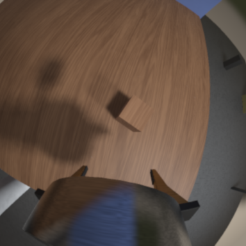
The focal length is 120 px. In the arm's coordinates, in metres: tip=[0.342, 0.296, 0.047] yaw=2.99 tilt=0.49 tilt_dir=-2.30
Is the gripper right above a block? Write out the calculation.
Block: at (134, 114)
Spot straight below the gripper: (110, 155)
Gap right in the image ≈ 0.024 m
Gap up in the image ≈ 0.055 m
Image right, in the arm's axes = (cos(yaw), sin(yaw)) = (cos(2.99), sin(2.99)) = (-0.989, 0.151)
Image up, in the arm's axes = (-sin(yaw), cos(yaw)) = (-0.151, -0.989)
Move = gap right × image right + gap up × image up = 0.024 × (-0.989, 0.151) + 0.055 × (-0.151, -0.989) = (-0.032, -0.051) m
New position = tip + move = (0.342, 0.296) + (-0.032, -0.051) = (0.310, 0.245) m
Distance to move = √((-0.032)² + (-0.051)²) = 0.060 m
Lined up (within 0.02 m)? 0.060 ≥ 0.02, so no
